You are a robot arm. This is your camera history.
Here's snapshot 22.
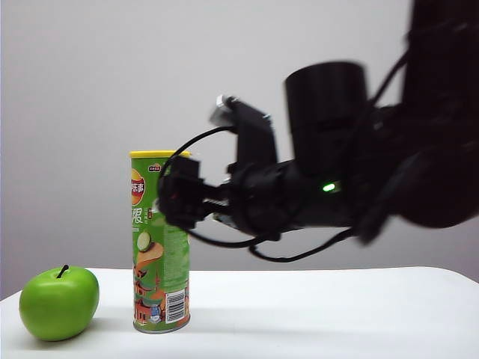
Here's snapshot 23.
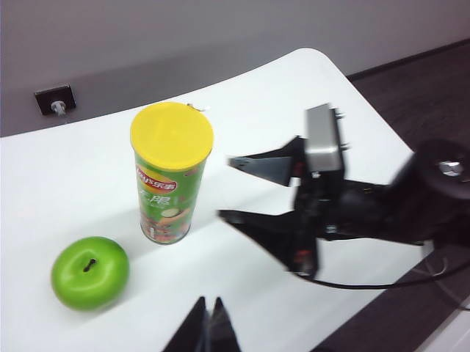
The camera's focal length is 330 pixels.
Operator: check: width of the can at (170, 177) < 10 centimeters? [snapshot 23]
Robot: Yes.
